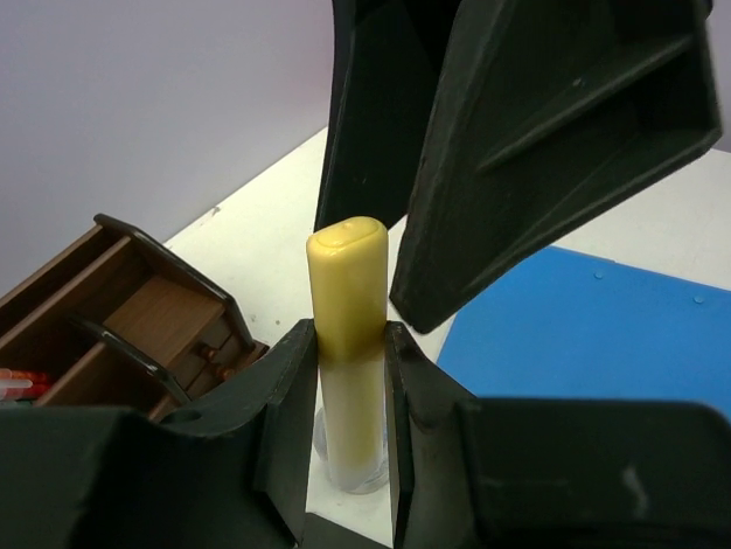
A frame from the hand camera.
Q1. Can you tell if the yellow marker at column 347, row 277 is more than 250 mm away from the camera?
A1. nope

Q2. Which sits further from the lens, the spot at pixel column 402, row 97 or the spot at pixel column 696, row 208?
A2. the spot at pixel column 696, row 208

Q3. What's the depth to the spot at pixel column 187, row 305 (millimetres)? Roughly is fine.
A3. 370 mm

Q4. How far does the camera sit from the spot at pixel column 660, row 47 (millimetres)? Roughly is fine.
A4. 90 mm

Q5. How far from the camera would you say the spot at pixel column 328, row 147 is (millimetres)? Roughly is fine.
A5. 133 mm

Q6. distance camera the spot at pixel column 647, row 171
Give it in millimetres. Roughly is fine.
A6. 95 mm

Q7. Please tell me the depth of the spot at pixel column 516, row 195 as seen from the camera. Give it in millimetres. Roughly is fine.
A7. 96 mm

